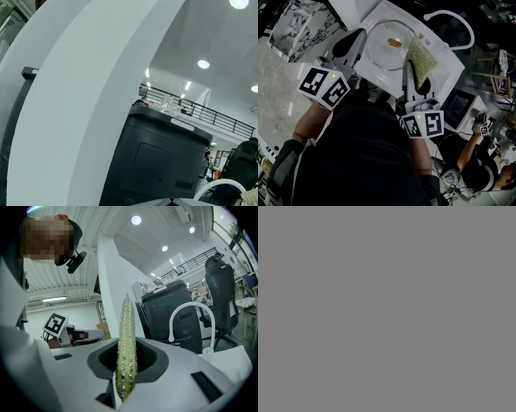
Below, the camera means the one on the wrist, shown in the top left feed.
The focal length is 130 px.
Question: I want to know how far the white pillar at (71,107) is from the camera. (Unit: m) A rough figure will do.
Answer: 0.29

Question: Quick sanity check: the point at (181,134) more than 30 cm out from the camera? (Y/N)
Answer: Y

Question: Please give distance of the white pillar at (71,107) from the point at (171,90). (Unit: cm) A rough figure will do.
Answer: 672

